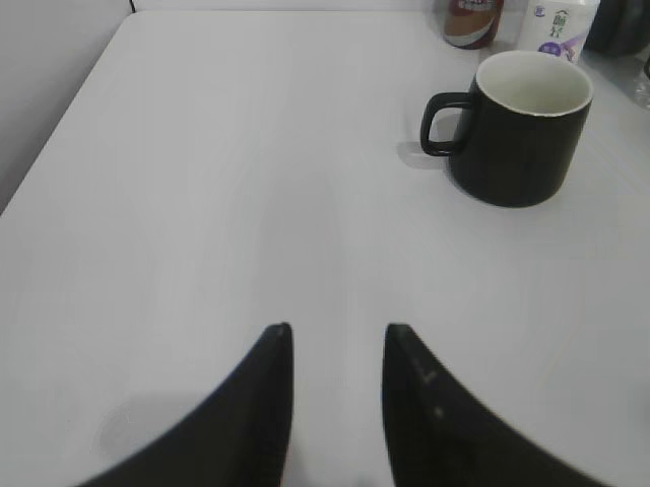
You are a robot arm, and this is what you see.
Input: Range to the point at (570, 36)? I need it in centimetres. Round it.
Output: 44
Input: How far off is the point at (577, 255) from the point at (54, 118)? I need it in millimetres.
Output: 494
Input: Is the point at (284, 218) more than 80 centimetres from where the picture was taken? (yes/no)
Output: no
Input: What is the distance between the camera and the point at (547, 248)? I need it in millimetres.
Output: 362
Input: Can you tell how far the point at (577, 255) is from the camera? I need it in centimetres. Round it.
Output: 36
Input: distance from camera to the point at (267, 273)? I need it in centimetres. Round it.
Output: 35
